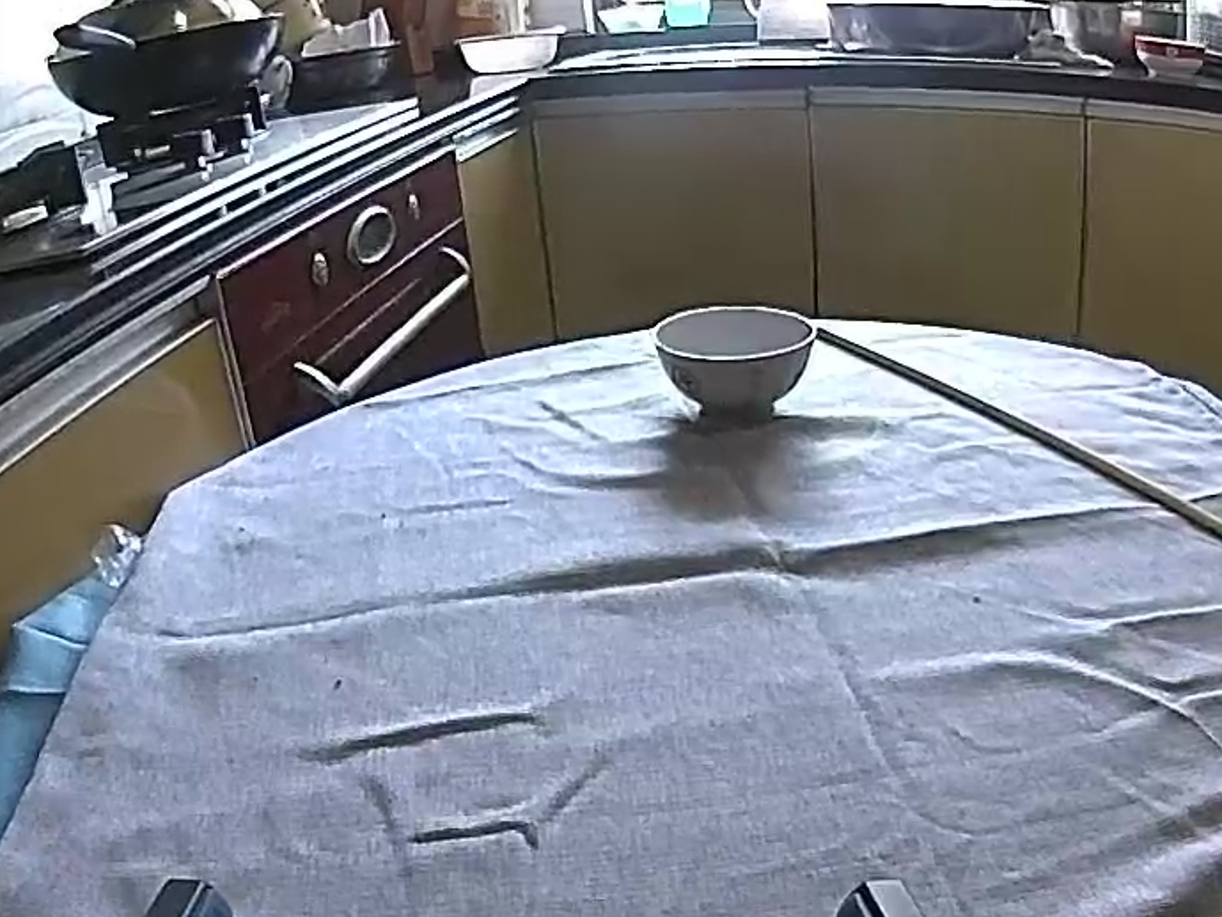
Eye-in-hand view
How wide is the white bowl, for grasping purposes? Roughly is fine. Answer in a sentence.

The white bowl is approximately 10 centimeters in width.

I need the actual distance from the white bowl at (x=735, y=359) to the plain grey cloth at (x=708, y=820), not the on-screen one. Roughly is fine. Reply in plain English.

Straight-line distance, the white bowl to the plain grey cloth: 38 centimeters.

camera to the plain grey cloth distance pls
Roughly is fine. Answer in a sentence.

The z-distance from the camera to the plain grey cloth is 42 centimeters.

